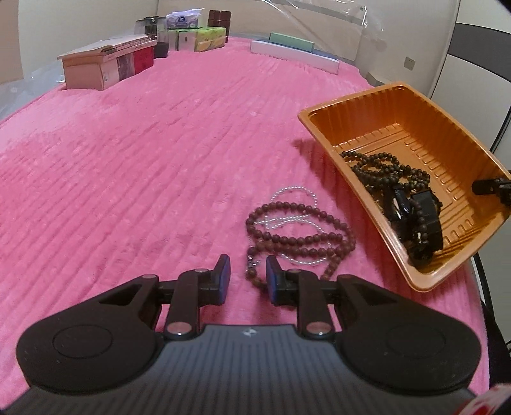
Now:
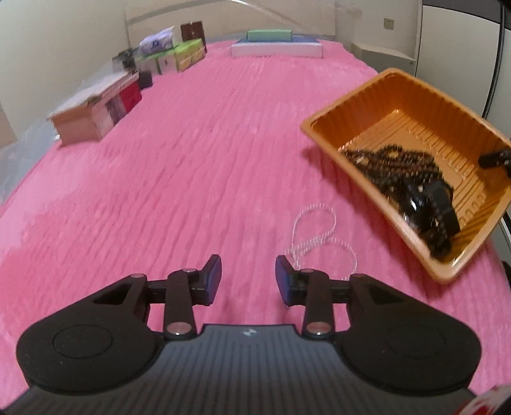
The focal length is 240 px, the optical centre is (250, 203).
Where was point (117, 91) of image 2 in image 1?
[132, 49]
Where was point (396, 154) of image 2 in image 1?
[389, 162]
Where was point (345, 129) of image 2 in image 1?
[343, 130]
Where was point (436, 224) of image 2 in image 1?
[418, 237]
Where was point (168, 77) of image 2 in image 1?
[184, 53]
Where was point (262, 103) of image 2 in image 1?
[267, 94]
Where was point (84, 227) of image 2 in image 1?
[61, 158]
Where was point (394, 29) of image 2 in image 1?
[413, 70]
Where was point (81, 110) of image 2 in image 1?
[92, 56]
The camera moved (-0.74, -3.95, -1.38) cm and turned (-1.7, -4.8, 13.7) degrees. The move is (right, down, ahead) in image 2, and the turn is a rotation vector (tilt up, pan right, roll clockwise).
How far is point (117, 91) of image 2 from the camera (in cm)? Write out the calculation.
Same point in image 1: (132, 49)
Lens distortion: too large to triangulate
Estimated depth ≈ 46.7 cm
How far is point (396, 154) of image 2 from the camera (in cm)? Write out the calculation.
Same point in image 1: (389, 162)
Lens distortion: too large to triangulate
Estimated depth ≈ 27.5 cm
